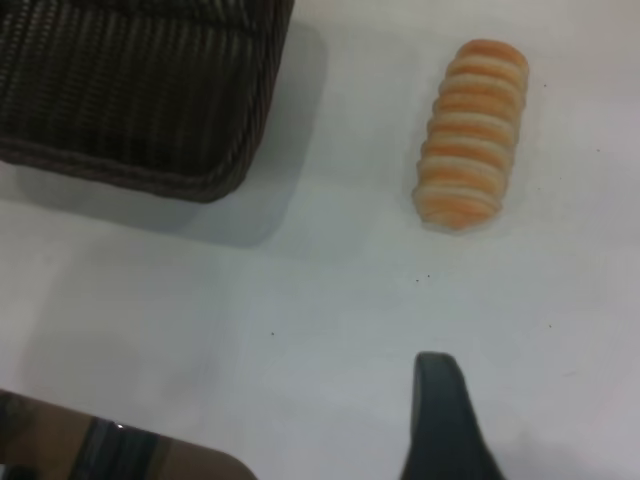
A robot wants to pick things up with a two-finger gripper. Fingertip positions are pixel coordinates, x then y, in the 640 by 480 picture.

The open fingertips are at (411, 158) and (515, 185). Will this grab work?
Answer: Yes

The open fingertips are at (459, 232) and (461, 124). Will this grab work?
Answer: No

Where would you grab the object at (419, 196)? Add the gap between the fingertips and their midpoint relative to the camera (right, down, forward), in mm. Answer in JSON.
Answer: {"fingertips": [[412, 128], [530, 153]], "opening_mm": 88, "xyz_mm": [116, -78, 455]}

